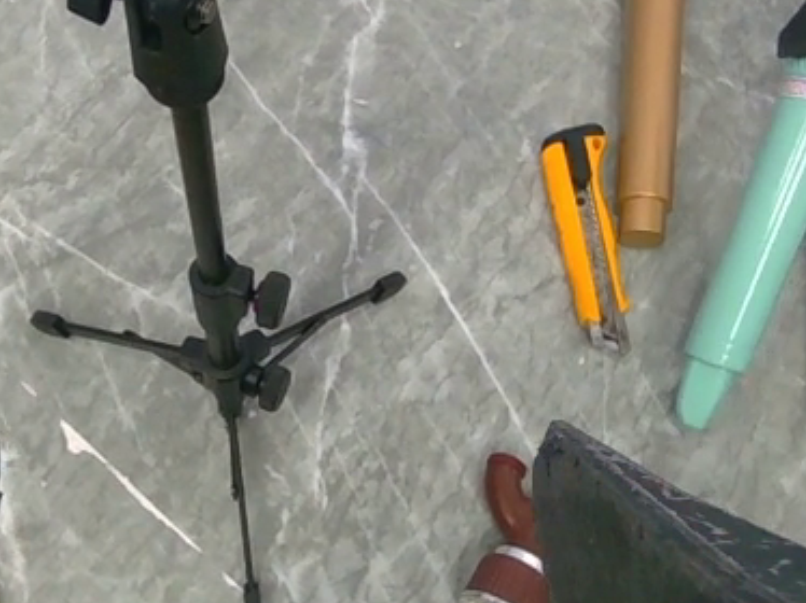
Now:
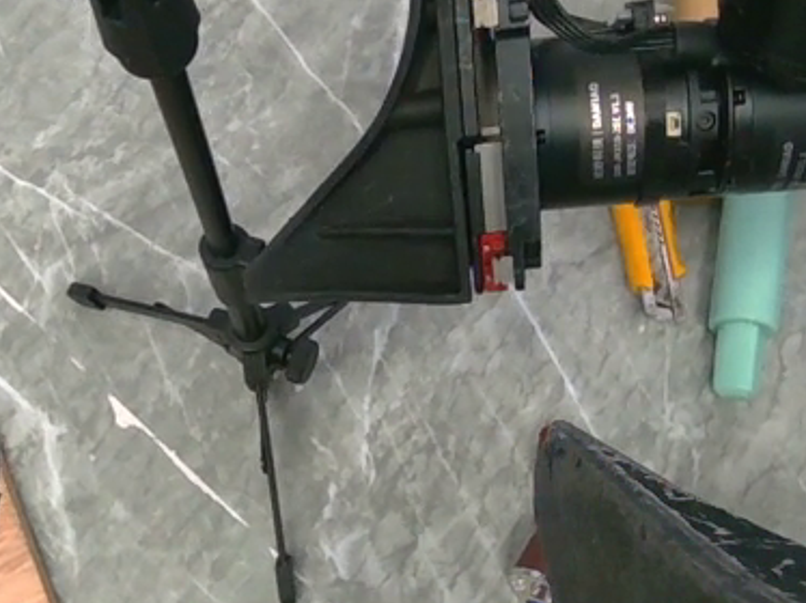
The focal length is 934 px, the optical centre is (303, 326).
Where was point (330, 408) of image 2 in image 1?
[283, 435]
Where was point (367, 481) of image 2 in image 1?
[319, 507]
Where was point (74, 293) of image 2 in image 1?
[37, 319]
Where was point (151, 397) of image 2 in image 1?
[104, 423]
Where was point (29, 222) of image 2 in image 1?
out of view
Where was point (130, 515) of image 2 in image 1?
[81, 542]
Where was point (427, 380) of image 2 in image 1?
[378, 408]
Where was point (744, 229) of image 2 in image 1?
[676, 267]
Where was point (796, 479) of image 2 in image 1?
[725, 504]
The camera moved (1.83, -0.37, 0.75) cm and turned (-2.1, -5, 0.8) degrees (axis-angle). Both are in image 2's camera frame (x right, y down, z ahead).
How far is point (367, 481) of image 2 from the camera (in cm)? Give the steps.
Match in image 1: (319, 507)
Lens distortion: small
Without the rotation = (319, 507) rotated by (2.1, 5, -0.8) degrees = (403, 472)
Disparity in x = 403 - 367 = 36 px
Pixels from centre = 403 - 303 = 100 px
Depth = (focal length × move right - pixels from centre × move ahead) / disparity = (934 × 1.83 - 100 × 0.75) / 36 = (1709.22 - 75) / 36 = 1634.22 / 36 = 45.4 cm
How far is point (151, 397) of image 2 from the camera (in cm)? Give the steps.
Match in image 1: (104, 423)
Lens distortion: small
Without the rotation = (104, 423) rotated by (2.1, 5, -0.8) degrees = (189, 389)
Disparity in x = 189 - 151 = 38 px
Pixels from centre = 189 - 303 = -114 px
Depth = (focal length × move right - pixels from centre × move ahead) / disparity = (934 × 1.83 - (-114) × 0.75) / 38 = (1709.22 - (-85.5)) / 38 = 1794.72 / 38 = 47.2 cm
